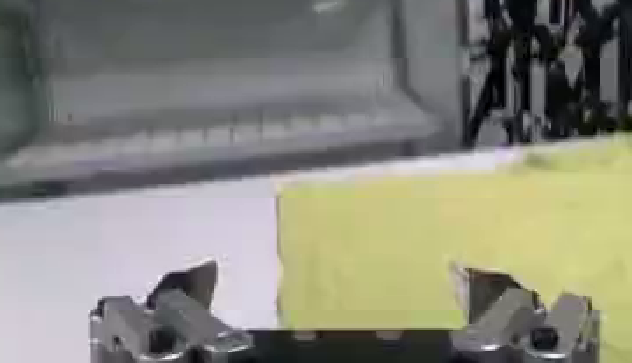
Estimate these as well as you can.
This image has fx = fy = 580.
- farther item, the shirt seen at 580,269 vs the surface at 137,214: surface at 137,214
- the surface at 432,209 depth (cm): 56.3
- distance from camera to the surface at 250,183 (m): 0.680
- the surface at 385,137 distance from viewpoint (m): 1.144
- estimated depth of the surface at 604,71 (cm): 133.7
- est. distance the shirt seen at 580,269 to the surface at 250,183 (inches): 14.7
